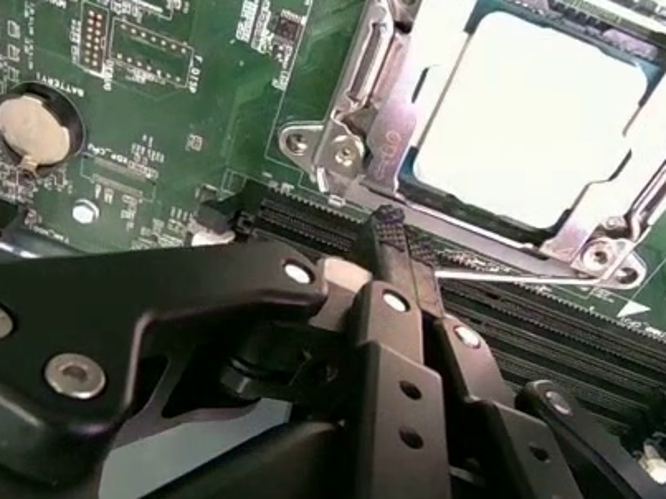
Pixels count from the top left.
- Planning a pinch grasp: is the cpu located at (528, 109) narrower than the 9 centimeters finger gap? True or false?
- True
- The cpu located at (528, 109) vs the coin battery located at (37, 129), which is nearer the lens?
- The cpu
